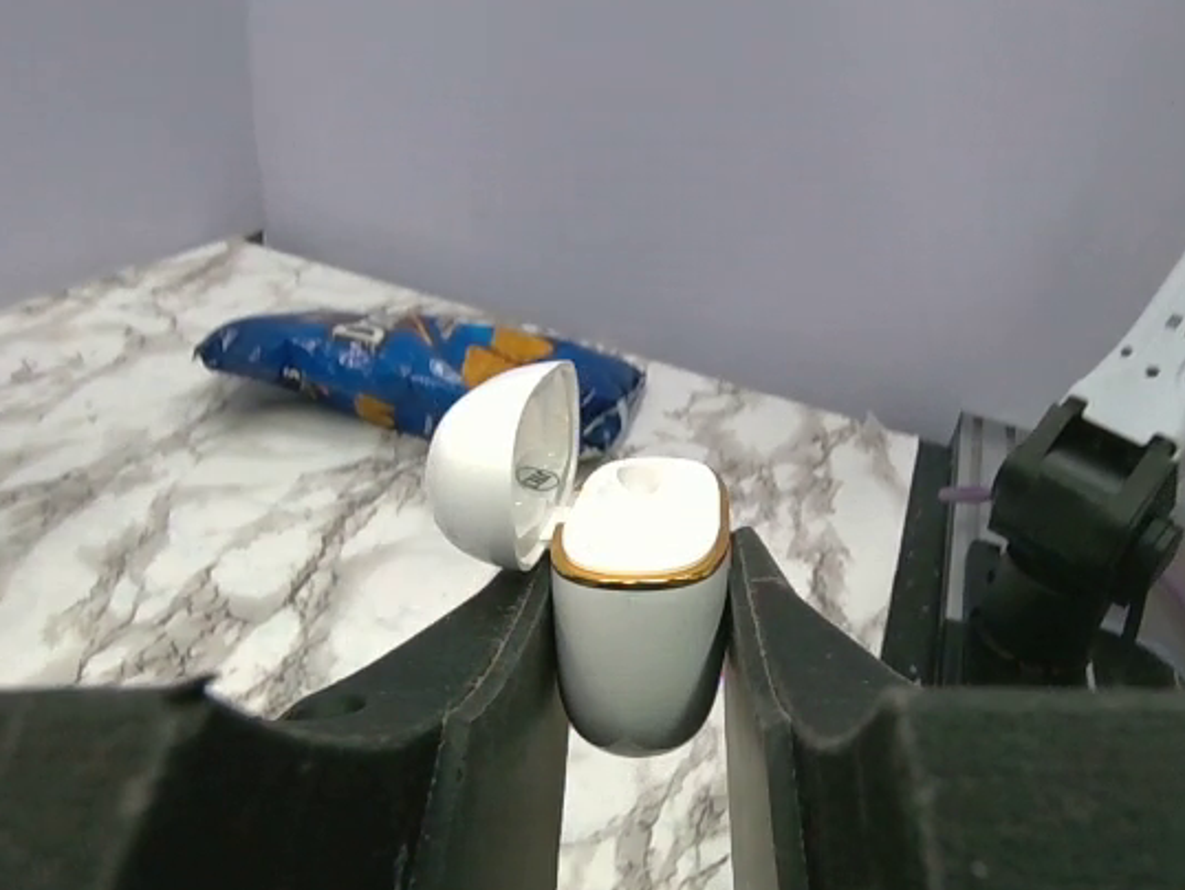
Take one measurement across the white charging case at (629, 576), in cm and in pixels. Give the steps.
True size ≈ 5.3 cm
Edges: (495, 379), (713, 700)
Size in pixels = √((713 - 495)² + (700 - 379)²) = 388 px
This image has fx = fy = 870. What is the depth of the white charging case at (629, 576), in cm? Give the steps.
Depth = focal length · true size / size in pixels = 870 · 5.3 / 388 = 11.9 cm
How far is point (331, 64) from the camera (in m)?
0.811
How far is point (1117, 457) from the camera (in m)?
0.426
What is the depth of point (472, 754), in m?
0.071
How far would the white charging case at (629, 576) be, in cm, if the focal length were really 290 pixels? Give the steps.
Depth = focal length · true size / size in pixels = 290 · 5.3 / 388 = 4.0 cm
